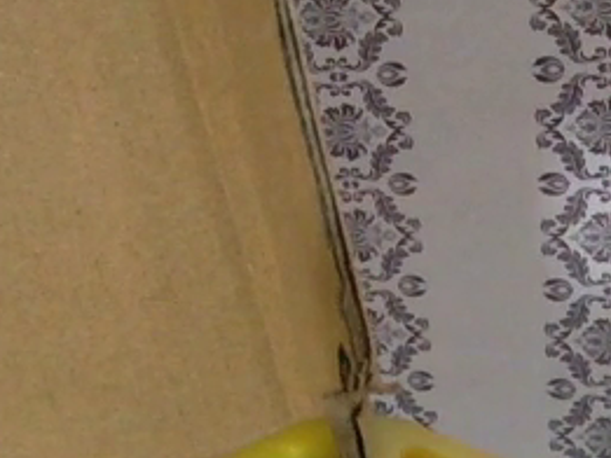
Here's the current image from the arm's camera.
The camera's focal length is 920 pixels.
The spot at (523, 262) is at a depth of 48.0 centimetres.
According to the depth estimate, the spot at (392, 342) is 52.1 centimetres from the camera.
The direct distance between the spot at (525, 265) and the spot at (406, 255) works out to 6.3 centimetres.
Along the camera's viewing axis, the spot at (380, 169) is 48.1 centimetres out.
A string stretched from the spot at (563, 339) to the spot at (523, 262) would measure 4.8 centimetres.
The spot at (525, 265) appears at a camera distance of 48.0 centimetres.
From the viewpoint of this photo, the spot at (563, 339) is 49.2 centimetres away.
